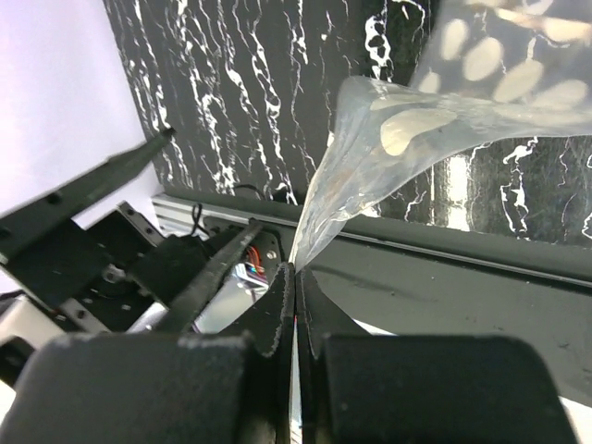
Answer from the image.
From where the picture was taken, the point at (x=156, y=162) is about 72.8 centimeters away.
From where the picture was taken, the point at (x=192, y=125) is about 59.2 centimeters away.
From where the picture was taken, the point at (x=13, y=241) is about 20.3 centimeters away.
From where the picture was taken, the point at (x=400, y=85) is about 33.9 centimeters away.
